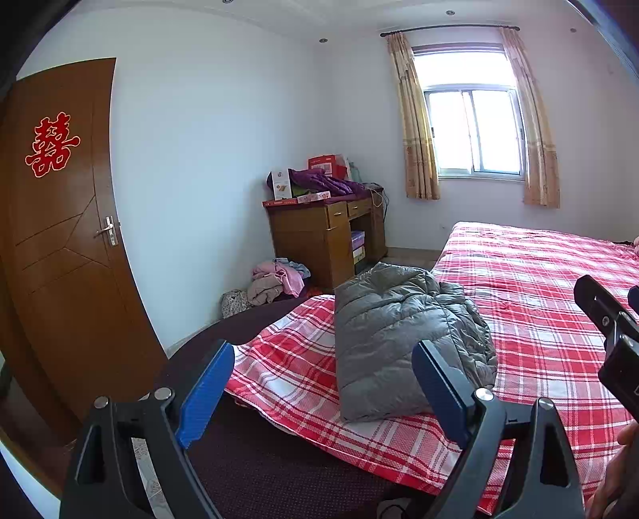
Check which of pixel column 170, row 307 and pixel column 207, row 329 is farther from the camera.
pixel column 170, row 307
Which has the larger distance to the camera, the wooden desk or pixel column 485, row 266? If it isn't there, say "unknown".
the wooden desk
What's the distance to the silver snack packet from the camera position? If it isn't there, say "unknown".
unknown
